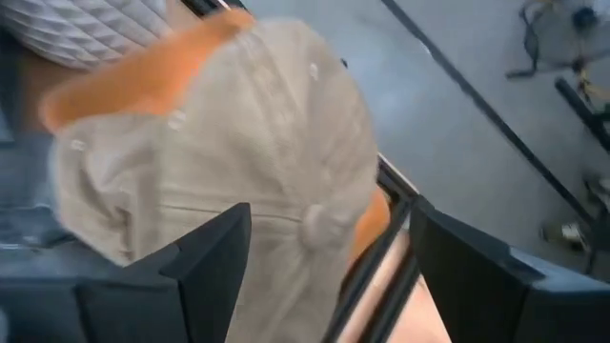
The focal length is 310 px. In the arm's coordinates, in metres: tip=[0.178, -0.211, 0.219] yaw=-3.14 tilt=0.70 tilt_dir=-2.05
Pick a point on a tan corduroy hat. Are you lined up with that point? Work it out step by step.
Tan corduroy hat: pixel (263, 143)
Where the gripper would land if lowered straight down: (304, 226)
Gap right in the image ≈ -0.020 m
Gap up in the image ≈ 0.035 m
Image right, in the arm's axes = (cos(yaw), sin(yaw)) = (cos(-3.14), sin(-3.14)) = (-1.000, -0.002)
Image up, in the arm's axes = (-sin(yaw), cos(yaw)) = (0.002, -1.000)
Move = gap right × image right + gap up × image up = -0.020 × (-1.000, -0.002) + 0.035 × (0.002, -1.000) = (0.020, -0.035) m
New position = tip + move = (0.178, -0.211) + (0.020, -0.035) = (0.198, -0.246) m
Length of the move = √(0.020² + (-0.035)²) = 0.040 m
Lined up (within 0.02 m)? 0.040 ≥ 0.02, so no
